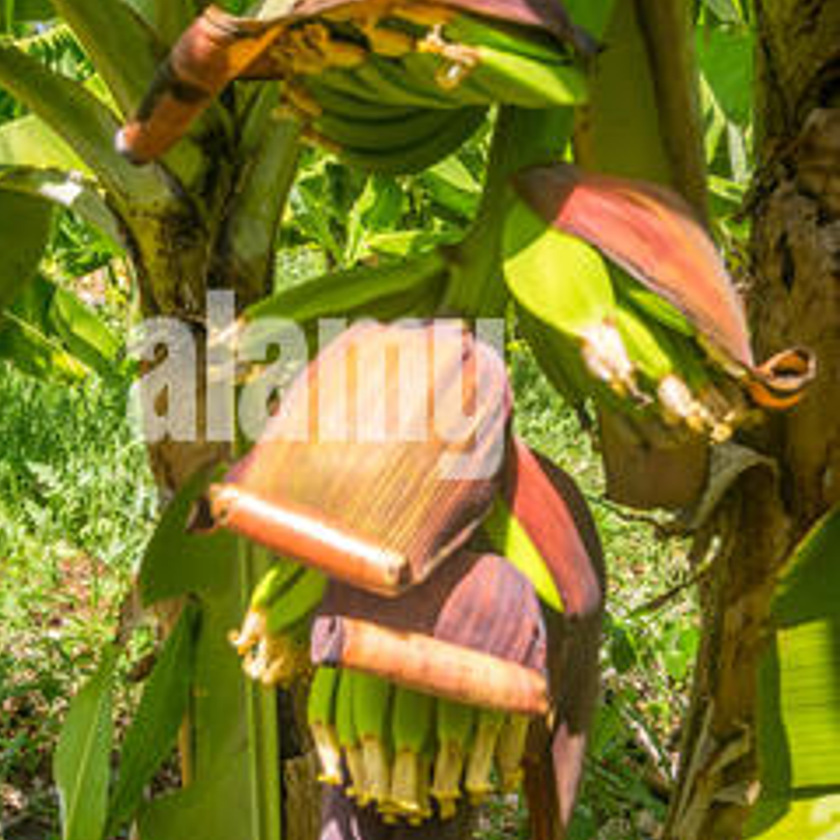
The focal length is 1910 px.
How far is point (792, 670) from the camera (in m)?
1.318
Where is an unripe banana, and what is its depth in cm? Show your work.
Position in the image: (411, 754)
Endpoints: (411, 691), (411, 820)
Size in pixels = 820 - 691 = 129 px
Real size ≈ 7.3 cm
Depth = focal length × real size / size in pixels = 1910 × 7.3 / 129 = 108.1 cm
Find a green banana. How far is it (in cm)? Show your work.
Position in the image: (351, 292)
Endpoints: (243, 316), (442, 267)
Size in pixels = √((442 - 243)² + (316 - 267)²) = 205 px
Real size ≈ 12.4 cm
Depth = focal length × real size / size in pixels = 1910 × 12.4 / 205 = 115.5 cm
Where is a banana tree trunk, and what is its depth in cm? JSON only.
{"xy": [176, 288], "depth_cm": 175.3}
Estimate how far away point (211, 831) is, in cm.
169.3
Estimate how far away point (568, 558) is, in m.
1.095
